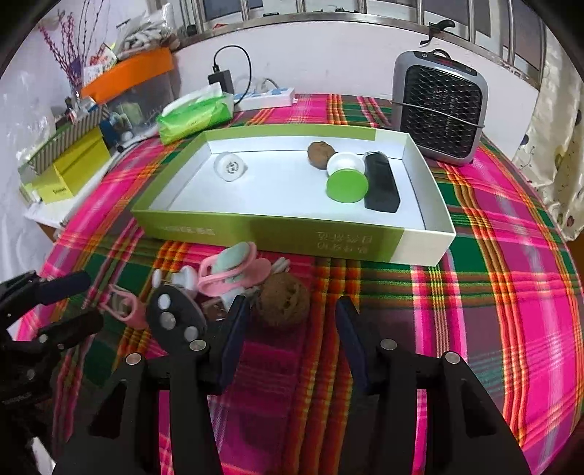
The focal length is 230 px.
With the brown fuzzy ball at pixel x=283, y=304 as the reference, the grey heater lies to the right in the picture.
the brown fuzzy ball is the destination; in depth from the camera, the grey heater goes closer
The grey heater is the target; the vertical direction the brown fuzzy ball needs to travel in the image is up.
